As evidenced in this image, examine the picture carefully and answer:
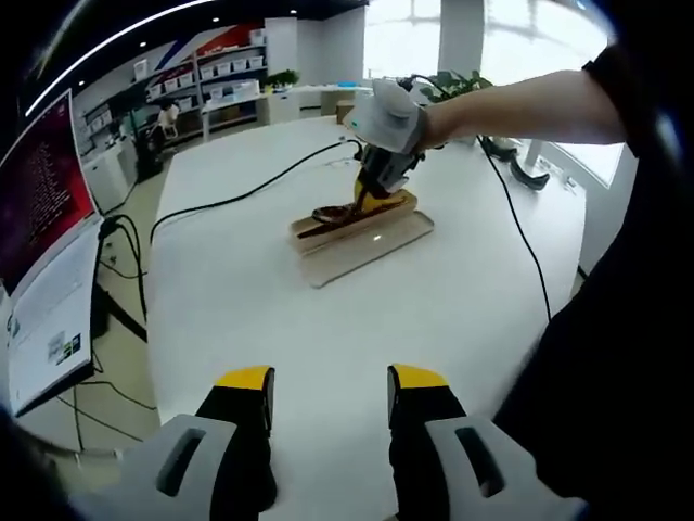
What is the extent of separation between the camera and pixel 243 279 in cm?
29.8

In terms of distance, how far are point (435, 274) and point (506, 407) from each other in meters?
0.214

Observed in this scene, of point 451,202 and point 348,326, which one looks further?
point 451,202

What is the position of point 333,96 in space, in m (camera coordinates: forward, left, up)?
(2.946, 0.073, 2.645)

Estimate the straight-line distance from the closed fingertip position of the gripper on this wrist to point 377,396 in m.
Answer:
0.122

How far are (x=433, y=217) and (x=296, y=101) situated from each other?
289.8cm

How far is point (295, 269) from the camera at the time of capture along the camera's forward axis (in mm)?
312

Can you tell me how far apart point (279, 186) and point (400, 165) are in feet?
0.968

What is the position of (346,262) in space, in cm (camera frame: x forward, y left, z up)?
(32.1, -1.2, 0.1)

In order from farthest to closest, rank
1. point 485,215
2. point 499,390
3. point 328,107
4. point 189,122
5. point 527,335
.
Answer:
1. point 189,122
2. point 328,107
3. point 485,215
4. point 527,335
5. point 499,390

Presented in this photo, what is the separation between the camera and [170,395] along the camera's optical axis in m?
0.179

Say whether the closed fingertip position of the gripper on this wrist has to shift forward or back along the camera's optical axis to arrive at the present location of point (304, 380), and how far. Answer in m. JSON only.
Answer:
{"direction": "forward", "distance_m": 0.088}

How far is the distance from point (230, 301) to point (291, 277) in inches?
3.49

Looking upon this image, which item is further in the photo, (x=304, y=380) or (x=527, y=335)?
(x=527, y=335)

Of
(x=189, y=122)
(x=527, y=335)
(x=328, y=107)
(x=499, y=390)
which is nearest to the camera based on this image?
(x=499, y=390)

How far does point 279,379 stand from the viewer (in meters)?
0.212

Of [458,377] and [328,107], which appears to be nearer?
[458,377]

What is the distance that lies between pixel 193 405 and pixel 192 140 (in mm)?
5107

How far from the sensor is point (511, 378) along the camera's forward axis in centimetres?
19.6

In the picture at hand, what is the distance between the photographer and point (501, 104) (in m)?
0.163

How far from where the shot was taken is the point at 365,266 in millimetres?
318

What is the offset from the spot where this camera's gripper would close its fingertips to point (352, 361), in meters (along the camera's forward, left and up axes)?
(0.103, -0.018, -0.054)

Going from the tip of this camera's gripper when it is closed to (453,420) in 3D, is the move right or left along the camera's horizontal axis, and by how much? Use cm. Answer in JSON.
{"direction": "right", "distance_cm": 4.1}

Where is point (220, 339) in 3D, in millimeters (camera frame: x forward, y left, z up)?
(237, 140, -91)

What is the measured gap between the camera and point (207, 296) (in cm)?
27.6

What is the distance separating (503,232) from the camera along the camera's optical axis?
386 mm

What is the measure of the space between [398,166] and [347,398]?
275 millimetres
